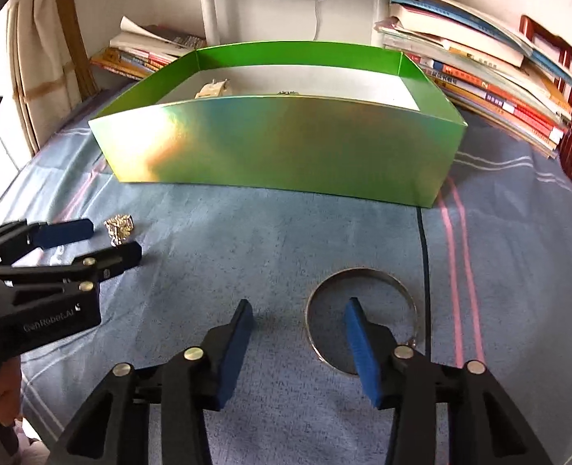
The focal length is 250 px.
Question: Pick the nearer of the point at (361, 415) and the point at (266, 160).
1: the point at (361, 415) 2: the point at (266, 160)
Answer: 1

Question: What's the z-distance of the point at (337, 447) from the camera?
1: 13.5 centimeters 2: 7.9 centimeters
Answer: 2

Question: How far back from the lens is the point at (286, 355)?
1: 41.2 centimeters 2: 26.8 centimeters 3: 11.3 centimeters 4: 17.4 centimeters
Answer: 3

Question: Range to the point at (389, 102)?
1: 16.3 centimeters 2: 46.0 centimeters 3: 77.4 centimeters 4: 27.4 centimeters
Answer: 4

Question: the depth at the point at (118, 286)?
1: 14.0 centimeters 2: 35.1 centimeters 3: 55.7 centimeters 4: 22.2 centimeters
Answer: 1

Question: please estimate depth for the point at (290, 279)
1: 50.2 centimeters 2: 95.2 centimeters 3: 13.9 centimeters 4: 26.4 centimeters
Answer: 3

